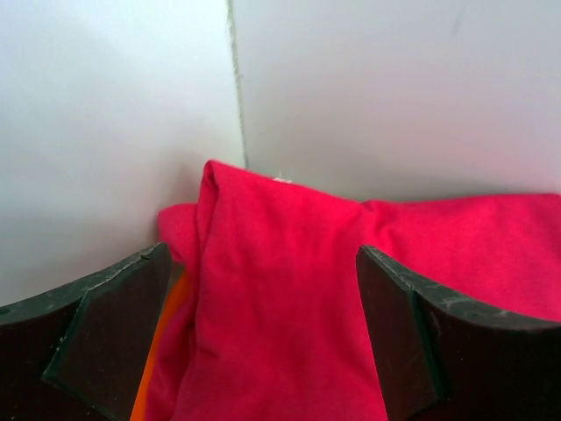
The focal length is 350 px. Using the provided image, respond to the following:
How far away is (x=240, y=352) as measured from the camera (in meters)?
0.17

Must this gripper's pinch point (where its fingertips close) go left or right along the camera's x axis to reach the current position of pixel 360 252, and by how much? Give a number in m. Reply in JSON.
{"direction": "right", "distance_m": 0.042}

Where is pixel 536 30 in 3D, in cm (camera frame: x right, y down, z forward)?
(10.3, -7.2, 13.3)

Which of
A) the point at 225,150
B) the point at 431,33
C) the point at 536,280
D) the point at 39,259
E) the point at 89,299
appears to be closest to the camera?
the point at 89,299

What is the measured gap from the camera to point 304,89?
19.9 centimetres

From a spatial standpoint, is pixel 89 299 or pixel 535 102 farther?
pixel 535 102

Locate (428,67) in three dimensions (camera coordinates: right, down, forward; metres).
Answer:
(0.073, -0.069, 0.161)

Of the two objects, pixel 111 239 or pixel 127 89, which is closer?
pixel 127 89

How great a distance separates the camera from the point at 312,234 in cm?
19.3

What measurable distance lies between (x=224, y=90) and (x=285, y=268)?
0.11 m

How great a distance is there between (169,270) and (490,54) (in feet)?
0.55

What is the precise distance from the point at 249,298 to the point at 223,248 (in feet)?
0.10

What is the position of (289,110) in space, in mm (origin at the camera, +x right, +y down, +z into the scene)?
(10, -65, 216)

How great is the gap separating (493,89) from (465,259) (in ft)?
0.29

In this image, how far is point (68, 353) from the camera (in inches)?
3.13

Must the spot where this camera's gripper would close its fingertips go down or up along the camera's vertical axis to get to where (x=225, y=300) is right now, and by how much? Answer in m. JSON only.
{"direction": "down", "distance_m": 0.027}

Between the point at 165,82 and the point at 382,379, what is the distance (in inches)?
5.88

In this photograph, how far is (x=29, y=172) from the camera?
0.11m

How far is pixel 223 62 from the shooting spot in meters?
0.19

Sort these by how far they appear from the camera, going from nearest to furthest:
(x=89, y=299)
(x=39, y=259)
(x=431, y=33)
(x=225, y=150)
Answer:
(x=89, y=299)
(x=39, y=259)
(x=431, y=33)
(x=225, y=150)

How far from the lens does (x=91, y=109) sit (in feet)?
0.40

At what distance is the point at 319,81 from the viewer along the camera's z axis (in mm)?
190

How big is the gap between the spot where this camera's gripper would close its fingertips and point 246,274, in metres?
0.03

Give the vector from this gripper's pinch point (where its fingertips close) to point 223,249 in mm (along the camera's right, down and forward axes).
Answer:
(-20, 1, 23)

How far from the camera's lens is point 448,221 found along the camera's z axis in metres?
0.20

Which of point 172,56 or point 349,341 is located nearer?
point 172,56

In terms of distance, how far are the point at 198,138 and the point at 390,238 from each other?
125 mm
